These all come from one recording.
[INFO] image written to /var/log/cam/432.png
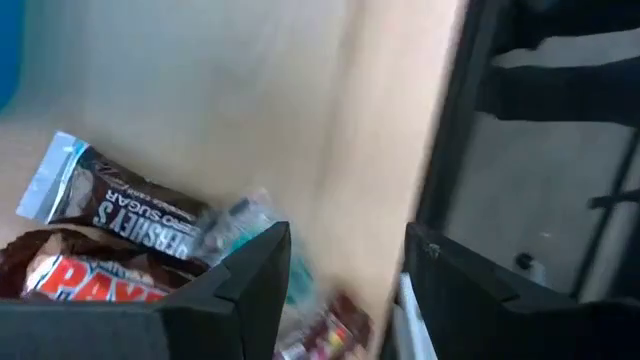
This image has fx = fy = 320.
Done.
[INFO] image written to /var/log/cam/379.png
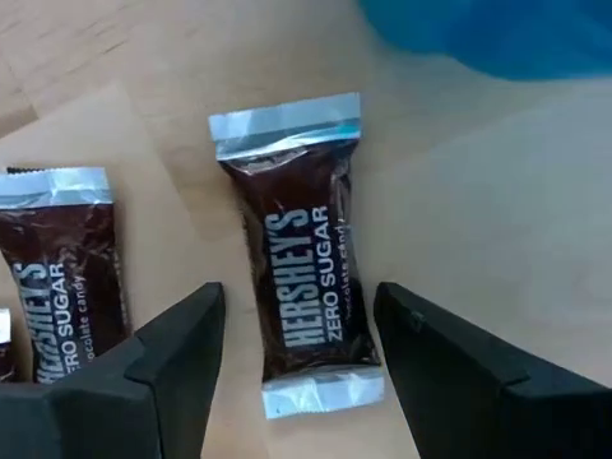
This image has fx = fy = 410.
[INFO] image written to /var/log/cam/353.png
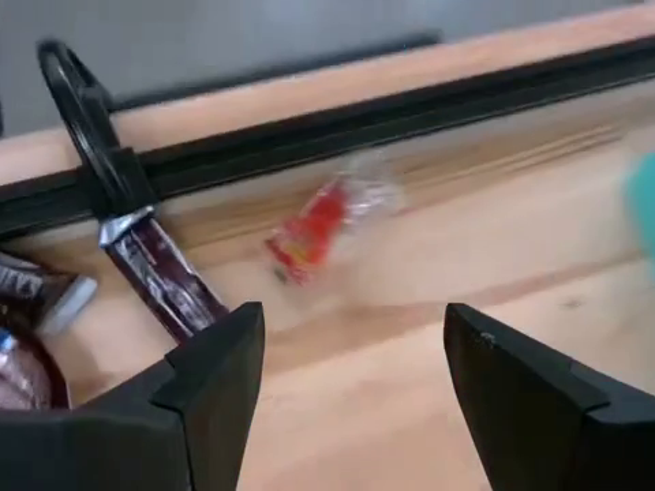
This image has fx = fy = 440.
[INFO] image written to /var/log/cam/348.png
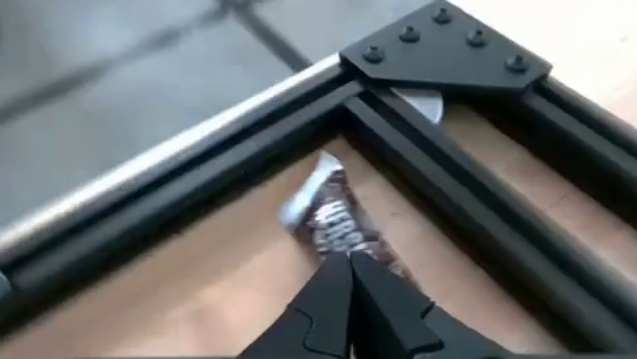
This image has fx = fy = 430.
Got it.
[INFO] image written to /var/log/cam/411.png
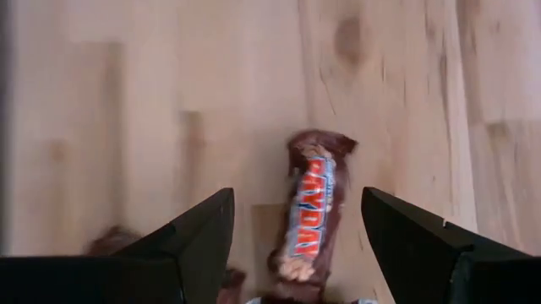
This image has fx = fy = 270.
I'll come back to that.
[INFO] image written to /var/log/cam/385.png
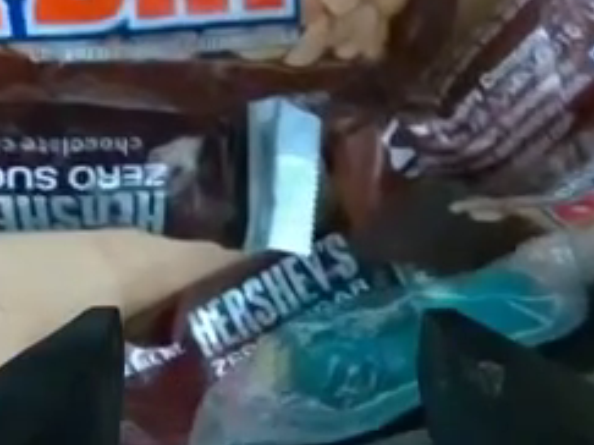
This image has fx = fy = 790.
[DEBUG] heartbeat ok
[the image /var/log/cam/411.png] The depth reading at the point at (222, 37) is 18 cm.
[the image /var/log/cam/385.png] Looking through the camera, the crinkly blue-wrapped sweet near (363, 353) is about 13 cm away.
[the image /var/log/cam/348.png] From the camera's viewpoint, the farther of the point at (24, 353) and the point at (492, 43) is the point at (492, 43).
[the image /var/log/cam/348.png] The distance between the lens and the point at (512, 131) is 18 cm.
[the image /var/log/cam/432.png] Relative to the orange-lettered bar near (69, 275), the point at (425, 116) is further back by 4 cm.
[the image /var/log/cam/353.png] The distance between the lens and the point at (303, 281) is 22 cm.
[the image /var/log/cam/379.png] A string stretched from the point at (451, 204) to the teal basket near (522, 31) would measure 4 cm.
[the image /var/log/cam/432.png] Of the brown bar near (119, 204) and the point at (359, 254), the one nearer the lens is the brown bar near (119, 204).
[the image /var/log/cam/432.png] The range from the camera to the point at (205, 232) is 13 cm.
